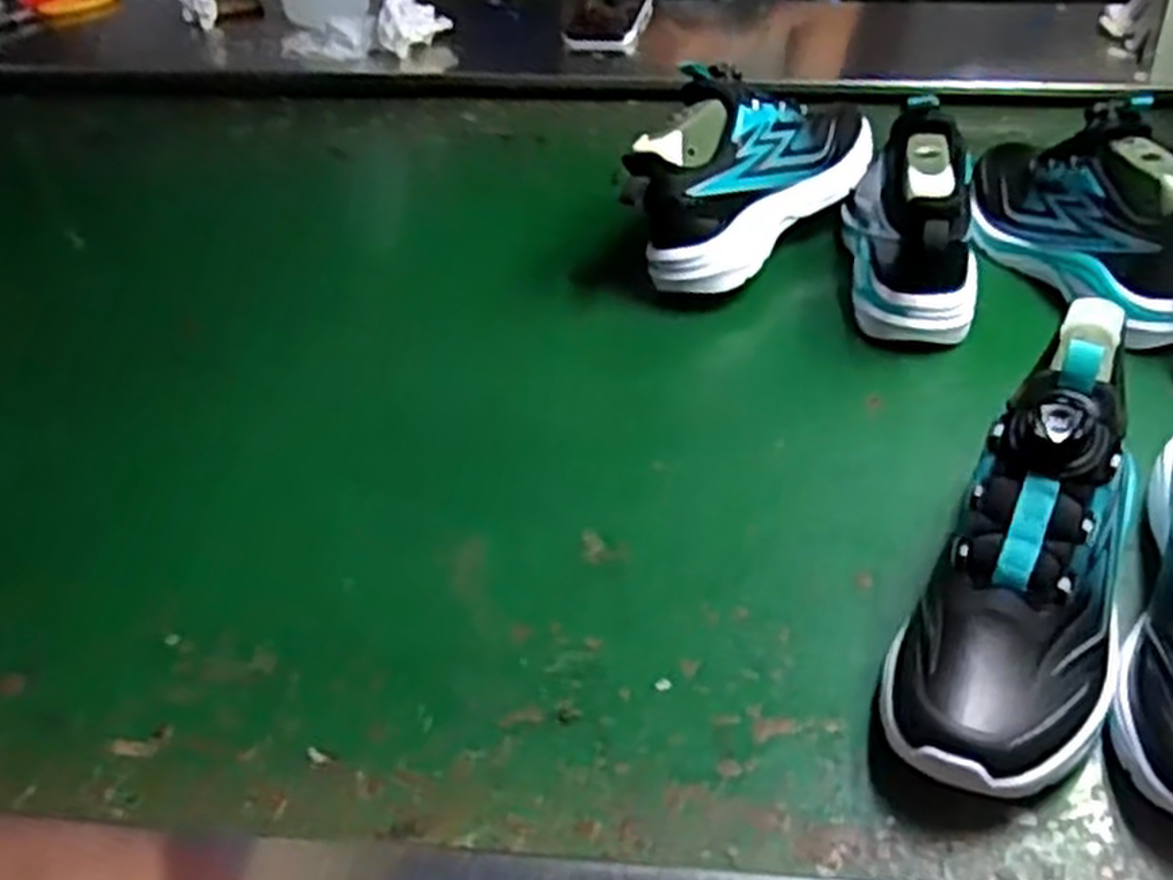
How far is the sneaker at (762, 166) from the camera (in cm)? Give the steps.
Edges: (621, 161), (871, 159)
True span parallel to the image plane ≈ 18.5 cm
Apparent span = √((871 - 621)² + (161 - 159)²) = 250 px
Focal length ≈ 1060 px
Depth = focal length × true span / apparent span = 1060 × 18.5 / 250 = 78.4 cm
